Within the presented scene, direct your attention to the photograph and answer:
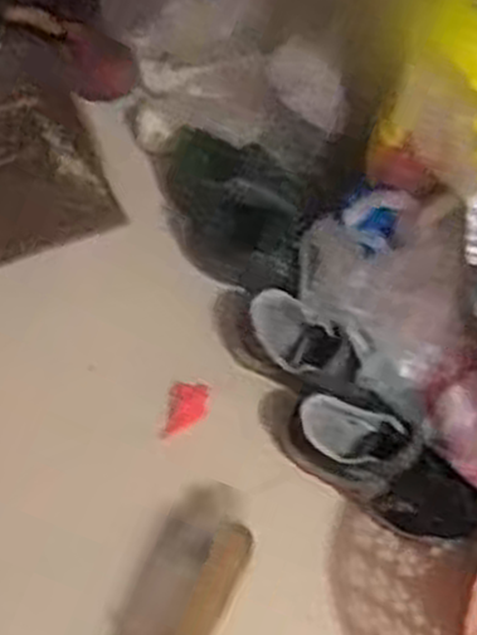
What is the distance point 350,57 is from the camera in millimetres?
1148

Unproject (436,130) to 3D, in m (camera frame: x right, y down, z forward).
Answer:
(0.217, -0.203, 1.105)

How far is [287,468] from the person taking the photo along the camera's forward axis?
4.050 feet

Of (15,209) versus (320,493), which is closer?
(320,493)

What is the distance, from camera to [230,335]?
1.322 m

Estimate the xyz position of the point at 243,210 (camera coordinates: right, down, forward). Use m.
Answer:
(0.006, -0.137, 1.293)

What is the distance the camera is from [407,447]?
3.823ft

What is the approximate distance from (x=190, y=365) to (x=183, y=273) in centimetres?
12.7

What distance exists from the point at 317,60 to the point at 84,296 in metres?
0.481

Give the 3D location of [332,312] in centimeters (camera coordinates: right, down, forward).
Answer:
(11.8, -0.5, 122.5)

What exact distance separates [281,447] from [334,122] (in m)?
0.402

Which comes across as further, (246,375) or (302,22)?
(246,375)

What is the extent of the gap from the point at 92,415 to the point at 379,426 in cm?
46.9

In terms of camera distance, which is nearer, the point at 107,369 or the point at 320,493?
the point at 320,493

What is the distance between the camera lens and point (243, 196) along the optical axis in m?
1.283

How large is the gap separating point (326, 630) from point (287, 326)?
1.285 ft

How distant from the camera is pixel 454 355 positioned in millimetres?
1137

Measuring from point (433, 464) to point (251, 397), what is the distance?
25.2 cm

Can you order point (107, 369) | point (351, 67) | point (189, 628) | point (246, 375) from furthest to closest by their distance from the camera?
point (107, 369), point (246, 375), point (351, 67), point (189, 628)

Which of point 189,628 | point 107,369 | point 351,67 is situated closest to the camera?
point 189,628

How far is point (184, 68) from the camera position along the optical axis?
4.054 ft

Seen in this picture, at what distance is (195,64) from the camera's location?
4.026ft

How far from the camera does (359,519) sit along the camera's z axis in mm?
1191
